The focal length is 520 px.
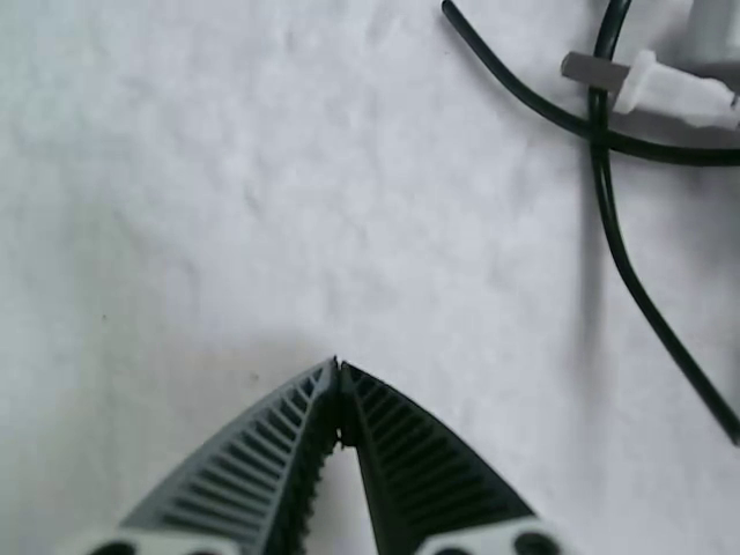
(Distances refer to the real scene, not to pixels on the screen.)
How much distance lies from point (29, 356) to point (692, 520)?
0.185 m

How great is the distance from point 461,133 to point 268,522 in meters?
0.112

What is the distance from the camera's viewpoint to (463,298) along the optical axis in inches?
5.55

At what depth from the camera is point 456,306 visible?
14.1cm

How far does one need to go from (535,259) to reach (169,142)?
11.5 cm

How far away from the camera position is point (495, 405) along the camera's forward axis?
0.443ft

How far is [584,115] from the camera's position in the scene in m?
0.144

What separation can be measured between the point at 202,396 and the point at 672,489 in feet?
0.404

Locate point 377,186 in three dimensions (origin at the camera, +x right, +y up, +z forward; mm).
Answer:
(2, 26, 150)

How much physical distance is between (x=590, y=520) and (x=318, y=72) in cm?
14.3

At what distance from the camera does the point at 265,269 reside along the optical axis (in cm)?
15.1

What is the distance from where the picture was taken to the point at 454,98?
0.494ft

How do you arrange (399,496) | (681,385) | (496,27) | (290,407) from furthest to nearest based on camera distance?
1. (496,27)
2. (681,385)
3. (290,407)
4. (399,496)

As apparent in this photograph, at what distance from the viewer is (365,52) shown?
157mm

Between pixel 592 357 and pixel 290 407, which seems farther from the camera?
pixel 592 357

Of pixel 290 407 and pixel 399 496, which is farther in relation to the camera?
pixel 290 407

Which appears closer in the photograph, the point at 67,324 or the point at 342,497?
the point at 342,497

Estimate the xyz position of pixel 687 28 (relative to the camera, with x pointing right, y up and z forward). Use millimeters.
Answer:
(83, 66, 137)

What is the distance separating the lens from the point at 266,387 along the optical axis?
0.145 metres

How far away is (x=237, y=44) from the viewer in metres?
0.164

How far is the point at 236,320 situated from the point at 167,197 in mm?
45

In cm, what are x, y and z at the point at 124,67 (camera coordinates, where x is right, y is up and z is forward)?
(-8.0, 6.8, 16.9)

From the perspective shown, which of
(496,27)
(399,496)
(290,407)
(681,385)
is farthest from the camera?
(496,27)
